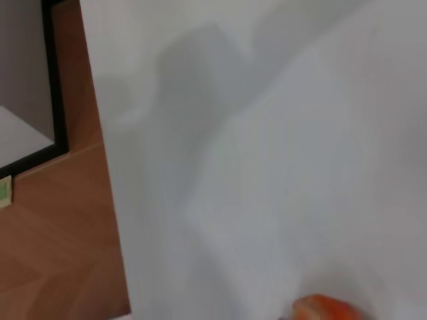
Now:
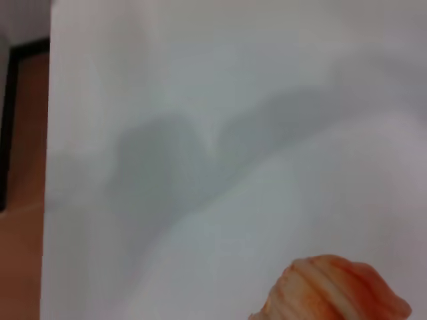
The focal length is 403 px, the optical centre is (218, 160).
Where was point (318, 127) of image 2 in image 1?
[350, 23]
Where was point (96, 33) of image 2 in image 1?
out of view
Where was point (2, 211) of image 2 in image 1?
[67, 154]
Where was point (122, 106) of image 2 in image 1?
[153, 34]
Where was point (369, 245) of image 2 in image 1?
[407, 132]
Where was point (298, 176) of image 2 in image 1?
[332, 76]
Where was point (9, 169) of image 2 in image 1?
[64, 116]
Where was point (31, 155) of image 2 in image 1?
[82, 100]
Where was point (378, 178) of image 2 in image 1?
[415, 65]
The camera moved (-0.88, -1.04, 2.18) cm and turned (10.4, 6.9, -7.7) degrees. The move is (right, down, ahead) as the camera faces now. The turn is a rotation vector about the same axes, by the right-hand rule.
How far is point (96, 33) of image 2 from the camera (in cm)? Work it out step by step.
Match in image 1: out of view, so can't triangulate
Depth by eye: about 52.4 cm
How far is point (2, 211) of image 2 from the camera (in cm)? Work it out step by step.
Match in image 1: (67, 154)
Lens distortion: small
Corrected for the turn = (67, 154) rotated by (-10.4, -6.9, 7.7) degrees = (4, 204)
Parallax in y = 204 - 211 = -7 px, too small to triangulate
Depth by eye: about 130.5 cm
